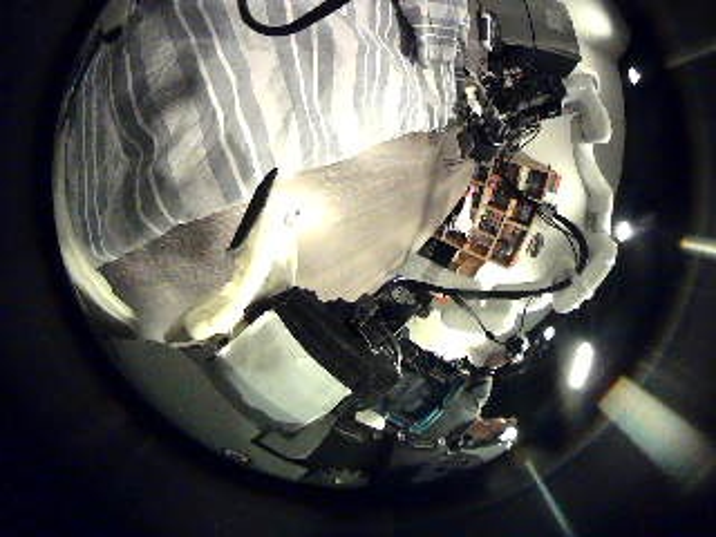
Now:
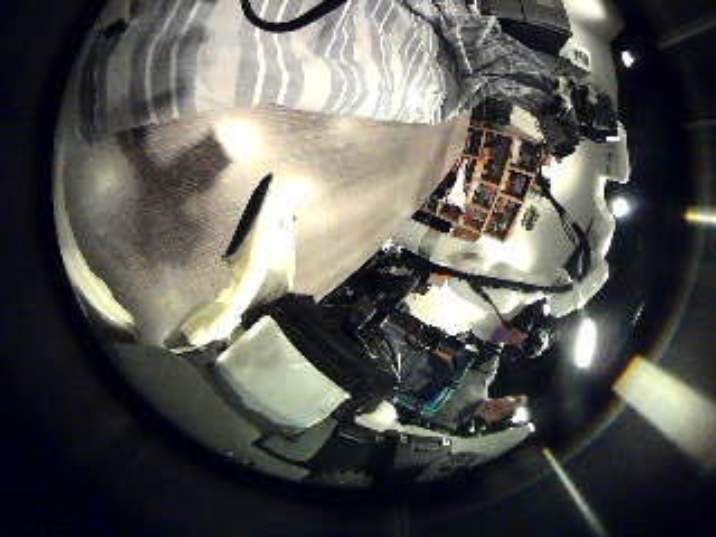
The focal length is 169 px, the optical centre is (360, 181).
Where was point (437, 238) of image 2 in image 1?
[439, 271]
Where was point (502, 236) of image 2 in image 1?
[507, 262]
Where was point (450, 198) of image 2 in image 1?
[457, 224]
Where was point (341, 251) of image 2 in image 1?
[351, 288]
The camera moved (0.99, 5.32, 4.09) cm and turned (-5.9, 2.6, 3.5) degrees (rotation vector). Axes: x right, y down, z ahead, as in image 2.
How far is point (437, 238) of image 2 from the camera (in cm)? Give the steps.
Match in image 1: (439, 271)
Lens distortion: too large to triangulate
Depth by eye ~ 45.3 cm
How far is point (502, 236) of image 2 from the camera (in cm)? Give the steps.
Match in image 1: (507, 262)
Lens distortion: too large to triangulate
Depth by eye ~ 196.5 cm
